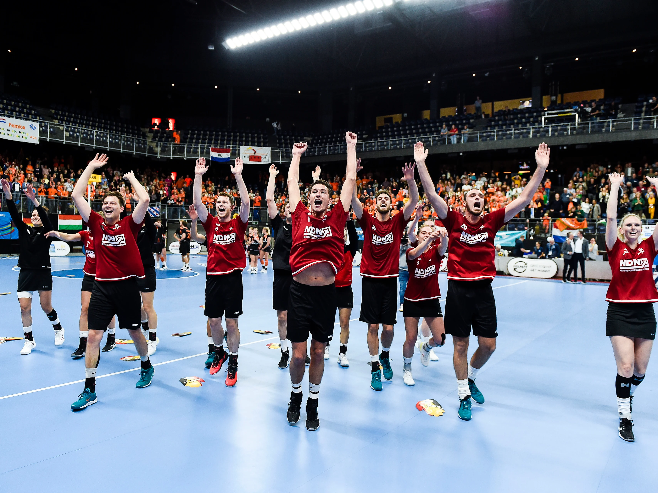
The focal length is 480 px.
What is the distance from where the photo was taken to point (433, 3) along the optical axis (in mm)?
29212

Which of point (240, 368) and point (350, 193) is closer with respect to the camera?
point (350, 193)

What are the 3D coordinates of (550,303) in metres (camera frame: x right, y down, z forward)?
(5.97, 1.53, 12.90)

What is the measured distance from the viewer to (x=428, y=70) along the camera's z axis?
114 ft

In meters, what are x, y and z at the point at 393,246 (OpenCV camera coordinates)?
(0.77, -0.01, 5.77)

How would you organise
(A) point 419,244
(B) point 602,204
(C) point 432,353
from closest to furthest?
(A) point 419,244 < (C) point 432,353 < (B) point 602,204

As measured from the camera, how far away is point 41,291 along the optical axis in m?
6.93

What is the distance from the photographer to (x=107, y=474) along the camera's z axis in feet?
11.2

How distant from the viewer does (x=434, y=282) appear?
600 cm

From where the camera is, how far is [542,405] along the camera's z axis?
5.17 meters

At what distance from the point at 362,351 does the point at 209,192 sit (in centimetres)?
2590

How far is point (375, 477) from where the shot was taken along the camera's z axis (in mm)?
3528

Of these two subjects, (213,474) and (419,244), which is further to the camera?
(419,244)

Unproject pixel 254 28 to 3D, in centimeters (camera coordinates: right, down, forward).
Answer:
(-491, -1429, 3109)

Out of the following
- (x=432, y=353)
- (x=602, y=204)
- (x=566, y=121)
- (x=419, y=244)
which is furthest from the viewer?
(x=566, y=121)

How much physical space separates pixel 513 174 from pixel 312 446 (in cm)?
3004

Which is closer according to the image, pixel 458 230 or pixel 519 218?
pixel 458 230

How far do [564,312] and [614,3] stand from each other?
24611 millimetres

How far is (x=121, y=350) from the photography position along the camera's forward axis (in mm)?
6943

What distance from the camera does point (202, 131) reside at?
1426 inches

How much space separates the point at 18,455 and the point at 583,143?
28.0 metres

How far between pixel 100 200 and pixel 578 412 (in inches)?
1012

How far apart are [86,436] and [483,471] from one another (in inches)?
130
